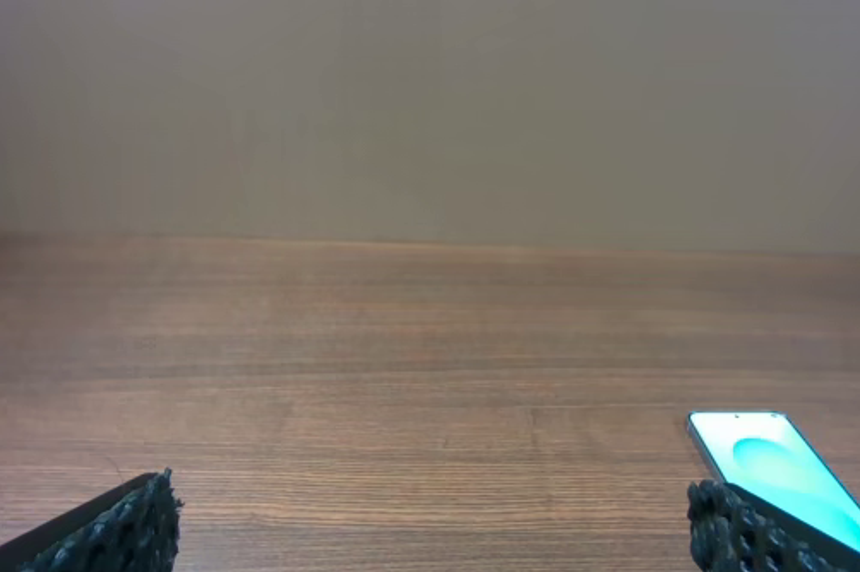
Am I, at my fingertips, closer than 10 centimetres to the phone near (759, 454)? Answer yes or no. no
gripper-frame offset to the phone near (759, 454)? 19.7 centimetres to the right, then 16.2 centimetres down, then 20.1 centimetres forward
